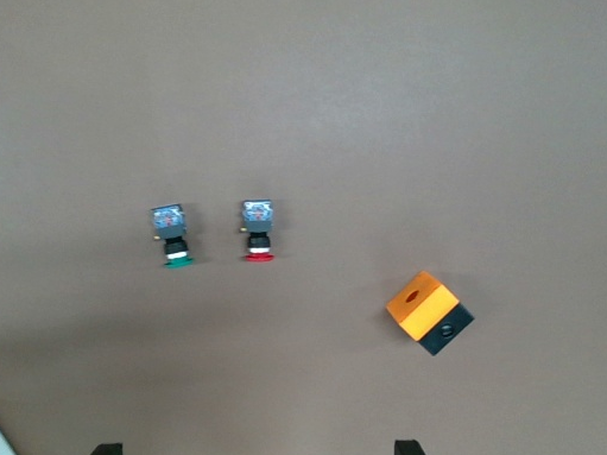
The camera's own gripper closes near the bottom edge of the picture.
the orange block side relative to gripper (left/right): right
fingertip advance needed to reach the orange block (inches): 15.6
